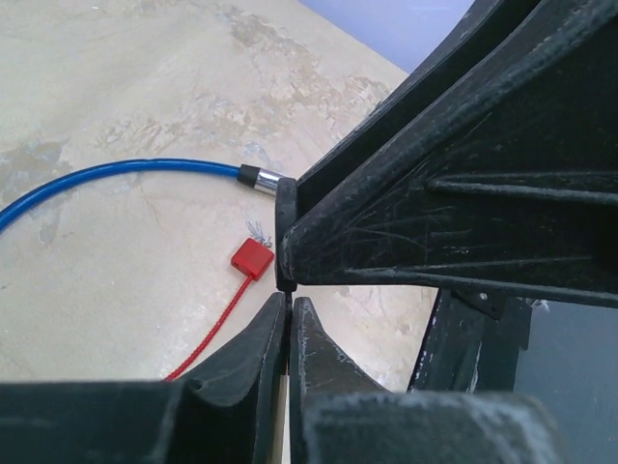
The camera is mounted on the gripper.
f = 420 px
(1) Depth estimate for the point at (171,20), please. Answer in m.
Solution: around 0.577 m
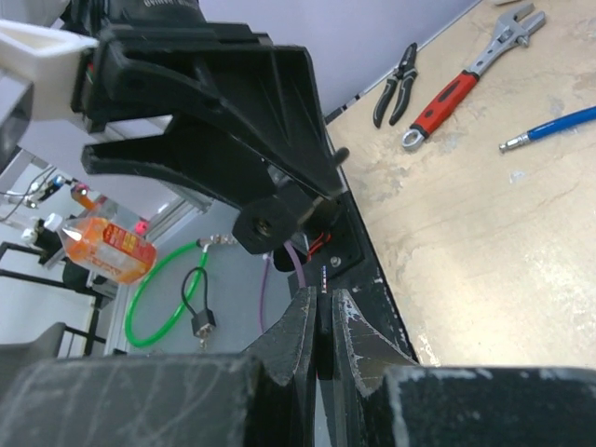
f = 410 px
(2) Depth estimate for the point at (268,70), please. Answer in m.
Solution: around 0.208 m
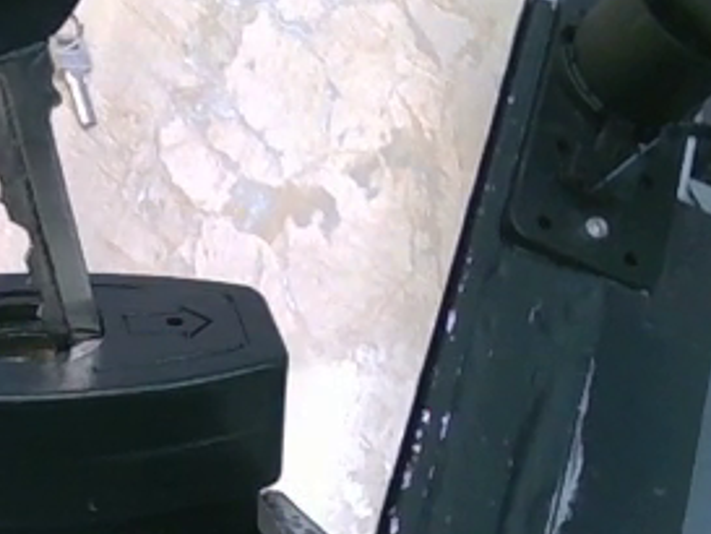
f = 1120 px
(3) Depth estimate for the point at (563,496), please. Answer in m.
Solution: around 0.459 m
